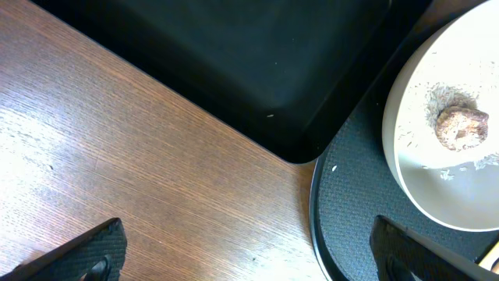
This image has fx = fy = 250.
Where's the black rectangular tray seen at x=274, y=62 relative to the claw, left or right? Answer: right
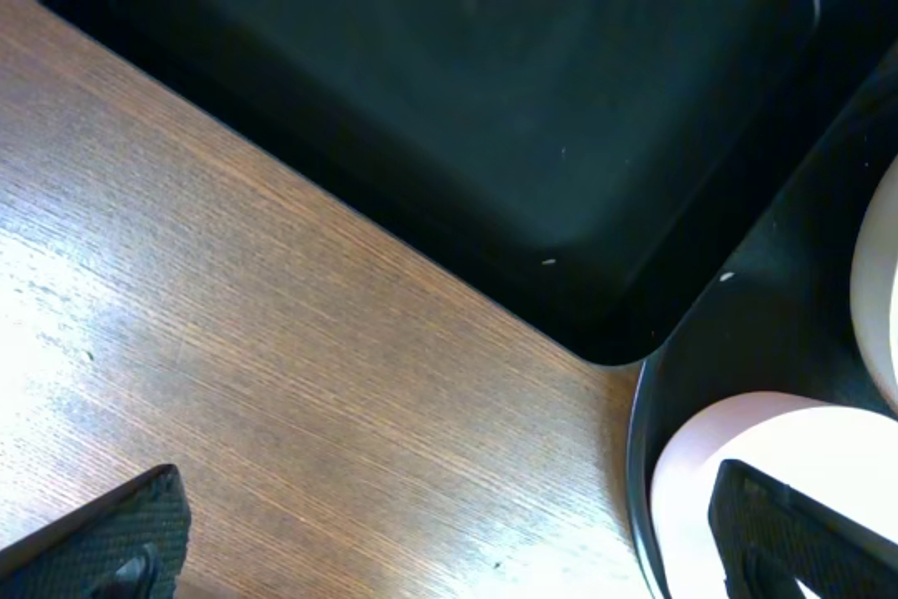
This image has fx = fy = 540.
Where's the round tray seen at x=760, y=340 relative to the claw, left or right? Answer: right
